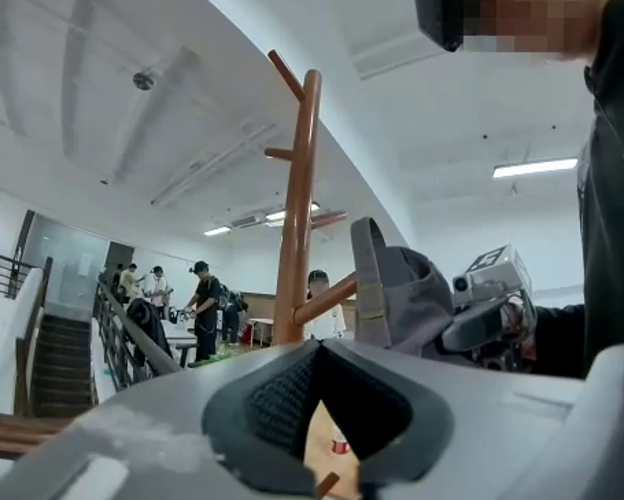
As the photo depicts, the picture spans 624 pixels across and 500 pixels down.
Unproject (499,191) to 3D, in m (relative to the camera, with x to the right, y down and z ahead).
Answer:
(3.441, -0.999, 2.926)

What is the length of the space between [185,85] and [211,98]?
34.8cm

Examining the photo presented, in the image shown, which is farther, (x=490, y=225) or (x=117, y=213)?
(x=117, y=213)

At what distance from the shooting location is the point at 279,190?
3.809 m

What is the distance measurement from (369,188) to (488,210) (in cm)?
319.4

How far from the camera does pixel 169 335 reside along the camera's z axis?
2036mm

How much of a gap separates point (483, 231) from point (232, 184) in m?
4.701

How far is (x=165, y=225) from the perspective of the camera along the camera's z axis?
4962mm

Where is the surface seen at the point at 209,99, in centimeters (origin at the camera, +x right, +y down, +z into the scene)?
(-125.5, -180.1, 198.0)

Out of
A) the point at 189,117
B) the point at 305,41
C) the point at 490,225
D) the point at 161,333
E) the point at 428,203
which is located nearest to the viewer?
the point at 305,41

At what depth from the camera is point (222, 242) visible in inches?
238.63

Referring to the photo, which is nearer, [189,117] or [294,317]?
[294,317]

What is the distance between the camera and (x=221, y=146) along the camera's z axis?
278.0cm

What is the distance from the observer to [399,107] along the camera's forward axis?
6.379ft

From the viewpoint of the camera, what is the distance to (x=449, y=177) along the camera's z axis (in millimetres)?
2954

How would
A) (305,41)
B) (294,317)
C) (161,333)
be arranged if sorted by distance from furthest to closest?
(161,333) → (305,41) → (294,317)

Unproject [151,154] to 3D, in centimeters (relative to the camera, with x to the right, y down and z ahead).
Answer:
(-288.8, -166.1, 292.4)

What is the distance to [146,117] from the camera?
213.0 centimetres

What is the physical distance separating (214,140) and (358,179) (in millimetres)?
2516

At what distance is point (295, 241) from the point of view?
0.210 metres

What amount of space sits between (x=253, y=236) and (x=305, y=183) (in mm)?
5938

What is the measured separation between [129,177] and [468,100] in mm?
6140

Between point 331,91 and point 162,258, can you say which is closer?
point 331,91
